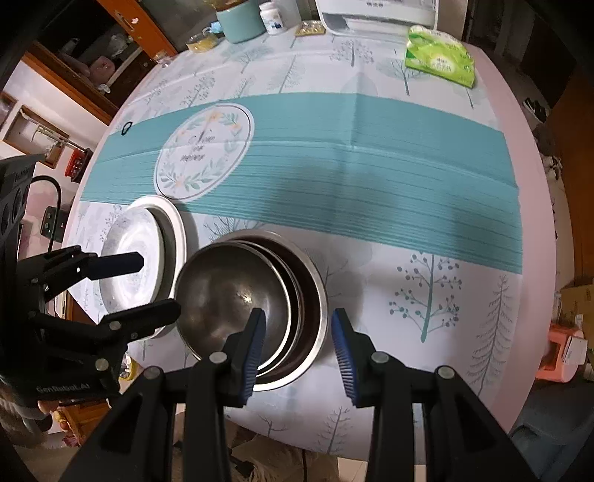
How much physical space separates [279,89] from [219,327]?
14.37 inches

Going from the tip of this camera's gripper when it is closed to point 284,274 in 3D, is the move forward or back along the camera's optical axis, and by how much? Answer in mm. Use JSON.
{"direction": "forward", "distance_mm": 43}

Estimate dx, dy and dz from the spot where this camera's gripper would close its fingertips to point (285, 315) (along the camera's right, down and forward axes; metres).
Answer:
(-0.010, 0.009, 0.037)

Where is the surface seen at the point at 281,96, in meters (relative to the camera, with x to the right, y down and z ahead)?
(-0.026, -0.257, 0.300)

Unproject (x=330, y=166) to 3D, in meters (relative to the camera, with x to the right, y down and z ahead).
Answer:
(0.039, -0.107, 0.256)

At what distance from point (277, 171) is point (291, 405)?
27.8cm

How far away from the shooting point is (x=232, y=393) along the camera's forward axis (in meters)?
0.06

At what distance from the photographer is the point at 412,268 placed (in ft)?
0.70

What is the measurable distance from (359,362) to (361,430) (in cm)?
20.1

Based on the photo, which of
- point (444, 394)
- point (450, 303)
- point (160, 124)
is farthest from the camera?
point (160, 124)

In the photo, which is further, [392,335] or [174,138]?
[174,138]

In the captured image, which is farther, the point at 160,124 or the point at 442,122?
the point at 160,124

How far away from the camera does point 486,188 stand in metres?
0.20

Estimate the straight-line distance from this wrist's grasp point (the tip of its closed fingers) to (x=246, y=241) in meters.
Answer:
0.09

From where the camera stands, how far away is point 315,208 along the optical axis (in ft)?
0.82

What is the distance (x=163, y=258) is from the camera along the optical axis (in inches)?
9.78

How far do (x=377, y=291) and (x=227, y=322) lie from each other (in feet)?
0.48

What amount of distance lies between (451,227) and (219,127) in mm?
365

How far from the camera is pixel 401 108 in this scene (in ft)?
0.82

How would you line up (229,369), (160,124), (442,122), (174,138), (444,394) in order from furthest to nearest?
(160,124) > (174,138) > (442,122) > (229,369) > (444,394)

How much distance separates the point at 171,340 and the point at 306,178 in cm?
27.7

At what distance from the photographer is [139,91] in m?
0.48

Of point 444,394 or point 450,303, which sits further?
point 450,303

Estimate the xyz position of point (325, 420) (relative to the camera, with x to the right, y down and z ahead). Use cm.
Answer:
(3.0, 18.2, 20.1)

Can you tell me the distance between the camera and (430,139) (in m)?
0.23

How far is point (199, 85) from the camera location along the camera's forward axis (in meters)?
0.37

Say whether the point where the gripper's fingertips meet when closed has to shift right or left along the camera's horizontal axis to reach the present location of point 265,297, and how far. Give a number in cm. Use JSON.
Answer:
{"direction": "left", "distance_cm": 2.7}
